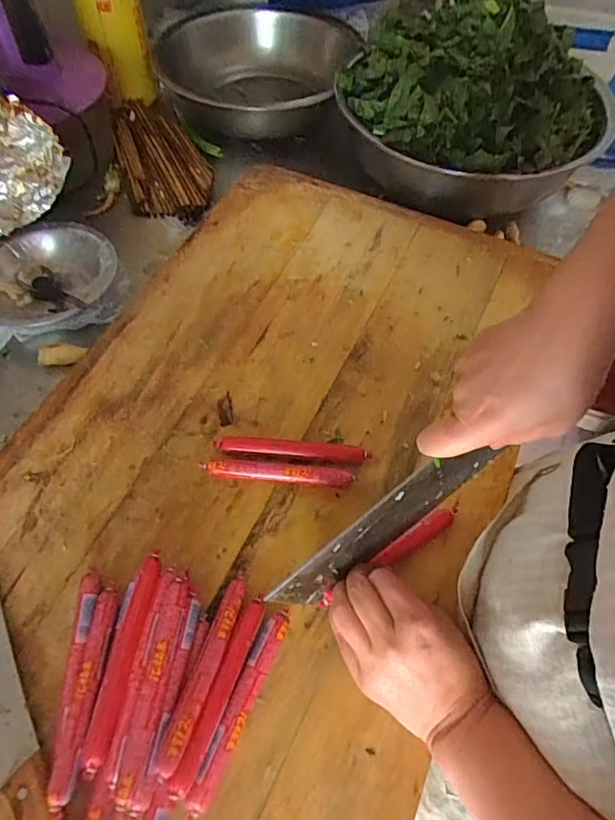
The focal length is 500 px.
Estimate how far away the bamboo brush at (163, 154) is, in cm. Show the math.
Edges: (150, 106), (150, 217)
Actual size parallel to the image plane ≈ 16.8 cm
Size in pixels = 217 − 106 = 111 px
Distance from the camera = focal length × actual size ÷ size in pixels = 500 × 16.8 ÷ 111 = 75.7 cm
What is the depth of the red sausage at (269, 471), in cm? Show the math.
Edges: (202, 466), (354, 479)
Actual size parallel to the image plane ≈ 14.0 cm
Size in pixels = √((354 − 202)² + (479 − 466)²) = 153 px
Distance from the camera = focal length × actual size ÷ size in pixels = 500 × 14.0 ÷ 153 = 45.8 cm
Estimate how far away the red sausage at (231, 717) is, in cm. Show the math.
Edges: (283, 611), (189, 819)
Actual size parallel to the image plane ≈ 16.6 cm
Size in pixels = √((283 − 189)² + (819 − 611)²) = 228 px
Distance from the camera = focal length × actual size ÷ size in pixels = 500 × 16.6 ÷ 228 = 36.4 cm
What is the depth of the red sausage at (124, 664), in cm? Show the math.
Edges: (153, 554), (88, 774)
Actual size parallel to the image plane ≈ 16.9 cm
Size in pixels = √((153 − 88)² + (774 − 554)²) = 229 px
Distance from the camera = focal length × actual size ÷ size in pixels = 500 × 16.9 ÷ 229 = 36.9 cm
